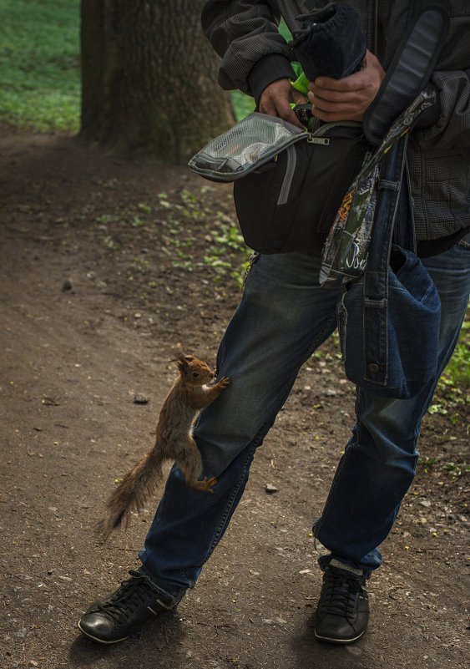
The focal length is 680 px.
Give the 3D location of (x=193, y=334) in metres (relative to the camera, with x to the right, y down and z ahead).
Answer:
(-0.30, 0.00, 4.95)

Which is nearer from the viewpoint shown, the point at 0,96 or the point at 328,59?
the point at 328,59

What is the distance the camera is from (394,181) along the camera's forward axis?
199cm

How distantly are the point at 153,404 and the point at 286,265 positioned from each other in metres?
2.04

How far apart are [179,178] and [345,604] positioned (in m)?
5.26

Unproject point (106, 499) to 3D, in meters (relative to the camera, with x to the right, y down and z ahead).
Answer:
(-0.61, 0.78, 3.20)

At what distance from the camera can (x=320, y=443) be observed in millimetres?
4000

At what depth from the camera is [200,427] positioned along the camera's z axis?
246 centimetres

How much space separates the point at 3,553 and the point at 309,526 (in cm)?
140

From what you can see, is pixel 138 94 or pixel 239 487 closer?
pixel 239 487

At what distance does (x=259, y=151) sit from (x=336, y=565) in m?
1.66

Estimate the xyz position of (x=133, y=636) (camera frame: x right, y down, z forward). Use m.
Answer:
(-0.37, 1.10, 2.48)

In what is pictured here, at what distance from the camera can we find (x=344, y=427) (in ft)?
13.7

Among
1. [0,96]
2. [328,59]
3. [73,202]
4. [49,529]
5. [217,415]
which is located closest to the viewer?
[328,59]

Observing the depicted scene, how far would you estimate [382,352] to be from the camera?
6.57ft

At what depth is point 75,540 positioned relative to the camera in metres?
2.90

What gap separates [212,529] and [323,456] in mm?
1501

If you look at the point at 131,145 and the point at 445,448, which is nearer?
the point at 445,448

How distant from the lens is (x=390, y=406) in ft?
7.63

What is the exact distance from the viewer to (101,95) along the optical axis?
7215mm

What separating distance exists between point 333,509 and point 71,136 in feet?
22.1

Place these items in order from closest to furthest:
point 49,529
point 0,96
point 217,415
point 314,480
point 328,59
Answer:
1. point 328,59
2. point 217,415
3. point 49,529
4. point 314,480
5. point 0,96

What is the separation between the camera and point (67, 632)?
2.43 meters
